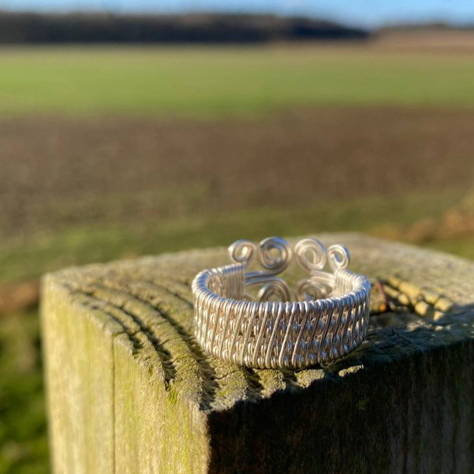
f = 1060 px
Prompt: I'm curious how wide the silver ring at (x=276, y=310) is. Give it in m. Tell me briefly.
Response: The real-world width of the silver ring at (x=276, y=310) is close to 0.020m.

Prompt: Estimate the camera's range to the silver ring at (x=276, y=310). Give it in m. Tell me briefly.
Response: The distance from the camera to the silver ring at (x=276, y=310) is 0.121m.

